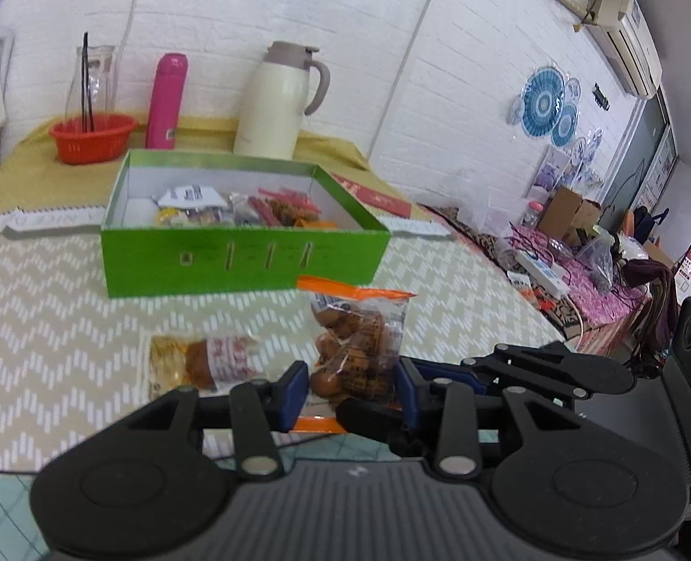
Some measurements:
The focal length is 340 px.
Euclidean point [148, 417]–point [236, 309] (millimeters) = 216
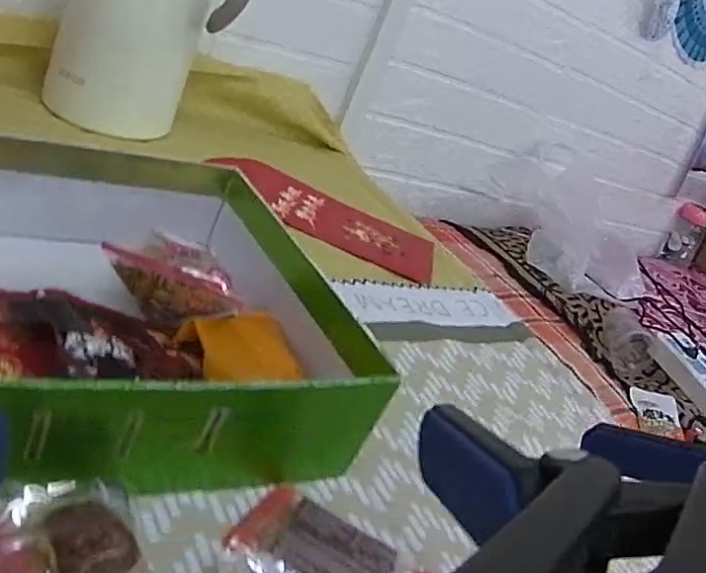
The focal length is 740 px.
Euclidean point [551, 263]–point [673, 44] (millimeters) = 508
